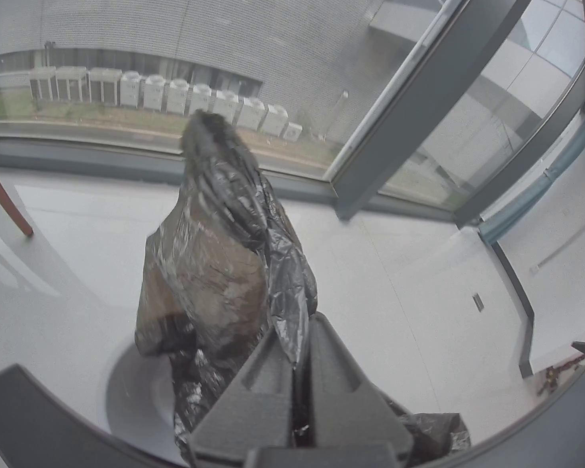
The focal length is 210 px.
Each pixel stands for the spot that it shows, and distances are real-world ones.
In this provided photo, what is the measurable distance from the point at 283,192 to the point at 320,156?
19.4cm

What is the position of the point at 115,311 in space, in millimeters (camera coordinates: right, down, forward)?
(-363, 170, 338)

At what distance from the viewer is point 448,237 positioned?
1281mm

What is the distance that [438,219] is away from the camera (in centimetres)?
136.8

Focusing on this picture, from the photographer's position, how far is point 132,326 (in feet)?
1.125

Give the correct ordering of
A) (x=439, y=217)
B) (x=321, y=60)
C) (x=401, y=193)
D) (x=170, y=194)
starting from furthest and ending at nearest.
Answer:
(x=439, y=217) > (x=401, y=193) > (x=170, y=194) > (x=321, y=60)

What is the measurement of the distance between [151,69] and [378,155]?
718 mm

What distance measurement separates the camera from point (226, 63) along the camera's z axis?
381 mm

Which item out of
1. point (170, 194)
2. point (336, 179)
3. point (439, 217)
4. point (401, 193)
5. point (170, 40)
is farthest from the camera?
point (439, 217)

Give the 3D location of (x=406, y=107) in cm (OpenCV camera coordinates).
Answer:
(36.5, -39.3, 52.8)

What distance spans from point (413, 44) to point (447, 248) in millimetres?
1203

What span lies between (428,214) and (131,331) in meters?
1.565

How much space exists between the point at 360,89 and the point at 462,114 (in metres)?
0.558

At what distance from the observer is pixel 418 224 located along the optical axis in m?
1.150

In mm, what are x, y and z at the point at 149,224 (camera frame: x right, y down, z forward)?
(-370, -17, 468)

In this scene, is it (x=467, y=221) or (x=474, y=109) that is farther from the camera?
(x=467, y=221)

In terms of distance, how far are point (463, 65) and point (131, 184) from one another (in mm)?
1009

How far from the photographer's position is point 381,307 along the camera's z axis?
65.8 cm

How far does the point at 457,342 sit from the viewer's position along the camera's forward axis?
0.721 metres

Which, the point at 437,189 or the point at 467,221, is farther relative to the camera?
the point at 467,221

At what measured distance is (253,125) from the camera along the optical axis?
549mm

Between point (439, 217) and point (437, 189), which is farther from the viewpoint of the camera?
point (439, 217)

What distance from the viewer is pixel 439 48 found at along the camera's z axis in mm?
383
